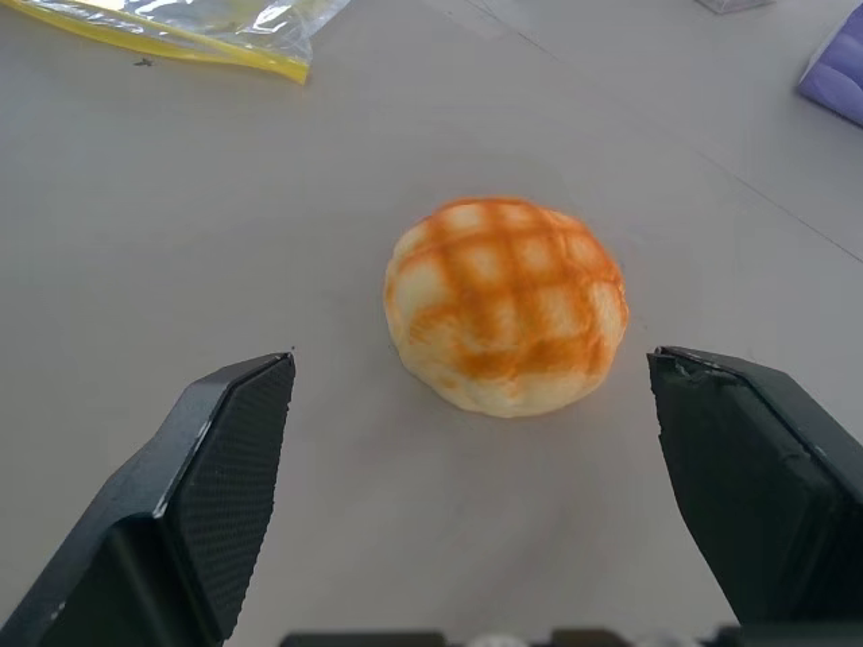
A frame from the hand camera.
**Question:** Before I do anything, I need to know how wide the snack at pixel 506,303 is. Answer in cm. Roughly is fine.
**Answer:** The estimated width of the snack at pixel 506,303 is 9 cm.

